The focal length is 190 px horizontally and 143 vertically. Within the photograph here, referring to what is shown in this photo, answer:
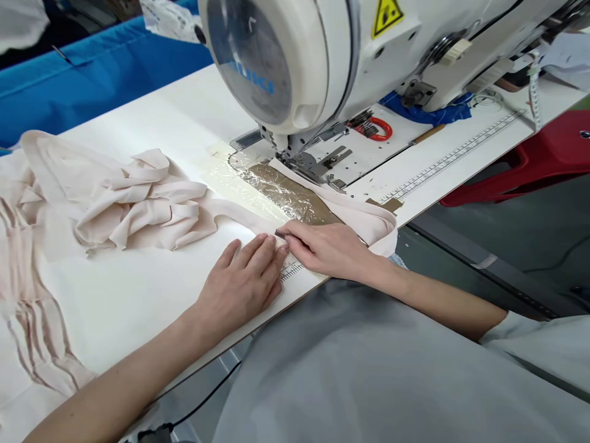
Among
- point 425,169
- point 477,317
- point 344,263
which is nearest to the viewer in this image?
point 344,263

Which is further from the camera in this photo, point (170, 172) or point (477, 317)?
point (170, 172)

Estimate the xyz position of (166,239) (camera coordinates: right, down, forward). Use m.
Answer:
(-0.183, 0.034, 0.256)

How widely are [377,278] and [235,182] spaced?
25.9cm

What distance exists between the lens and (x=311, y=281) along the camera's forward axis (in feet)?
0.892

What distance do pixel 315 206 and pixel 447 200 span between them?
114.0 cm

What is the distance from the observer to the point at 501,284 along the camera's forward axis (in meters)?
1.088

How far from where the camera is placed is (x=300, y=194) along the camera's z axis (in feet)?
1.004

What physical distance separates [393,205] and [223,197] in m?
0.261

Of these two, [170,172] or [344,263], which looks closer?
[344,263]

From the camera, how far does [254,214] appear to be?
290 millimetres

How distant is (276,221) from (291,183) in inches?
3.31

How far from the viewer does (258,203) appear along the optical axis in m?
0.298

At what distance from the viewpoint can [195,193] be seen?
0.272m

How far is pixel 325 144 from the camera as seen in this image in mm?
337

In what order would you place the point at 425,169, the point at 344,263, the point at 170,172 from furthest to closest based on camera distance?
the point at 425,169
the point at 170,172
the point at 344,263

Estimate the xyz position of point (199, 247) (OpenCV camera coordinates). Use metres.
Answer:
(-0.141, 0.050, 0.271)

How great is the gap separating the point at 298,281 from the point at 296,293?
20 mm

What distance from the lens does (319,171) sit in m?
0.320

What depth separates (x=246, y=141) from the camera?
0.328 m

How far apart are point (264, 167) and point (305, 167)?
68mm

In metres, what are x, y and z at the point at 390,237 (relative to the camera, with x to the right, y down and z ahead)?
(0.128, 0.030, 0.284)
